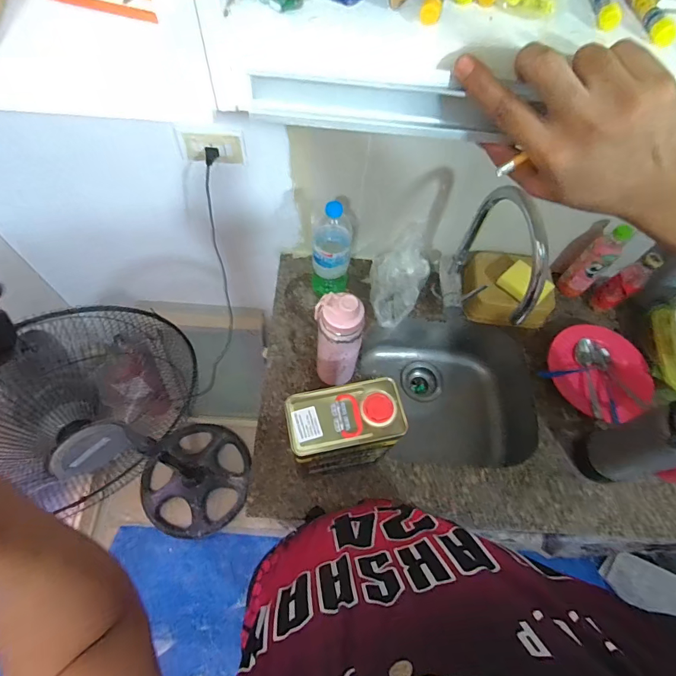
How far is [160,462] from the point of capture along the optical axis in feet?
4.67

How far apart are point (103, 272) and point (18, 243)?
18.4cm

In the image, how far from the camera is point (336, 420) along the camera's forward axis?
1.917 ft

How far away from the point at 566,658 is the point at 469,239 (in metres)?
0.69

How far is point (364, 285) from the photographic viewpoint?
3.074ft

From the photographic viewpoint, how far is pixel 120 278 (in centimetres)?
107.8

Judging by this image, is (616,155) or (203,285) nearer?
(616,155)

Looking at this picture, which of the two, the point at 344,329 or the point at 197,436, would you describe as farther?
the point at 197,436

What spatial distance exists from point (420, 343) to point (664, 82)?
87.4 cm

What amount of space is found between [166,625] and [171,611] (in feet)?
0.13

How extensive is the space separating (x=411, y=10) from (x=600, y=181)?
0.18 m

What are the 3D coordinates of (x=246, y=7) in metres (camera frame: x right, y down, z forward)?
(-0.063, -0.228, 0.283)

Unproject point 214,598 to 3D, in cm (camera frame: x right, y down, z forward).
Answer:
(-40.8, 85.8, 135.7)

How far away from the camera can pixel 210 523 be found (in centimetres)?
144.4

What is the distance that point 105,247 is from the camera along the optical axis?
1013 mm

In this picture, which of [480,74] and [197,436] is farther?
[197,436]

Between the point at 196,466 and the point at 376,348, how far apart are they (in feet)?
2.76

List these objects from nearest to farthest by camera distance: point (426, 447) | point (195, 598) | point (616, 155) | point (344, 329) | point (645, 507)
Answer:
point (616, 155) < point (344, 329) < point (645, 507) < point (426, 447) < point (195, 598)

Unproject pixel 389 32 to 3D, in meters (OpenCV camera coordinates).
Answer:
(0.037, -0.221, 0.297)

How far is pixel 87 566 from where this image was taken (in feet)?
1.03

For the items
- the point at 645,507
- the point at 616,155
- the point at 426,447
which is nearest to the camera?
the point at 616,155

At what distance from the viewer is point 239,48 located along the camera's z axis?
0.971ft

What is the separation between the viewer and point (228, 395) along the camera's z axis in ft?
5.06
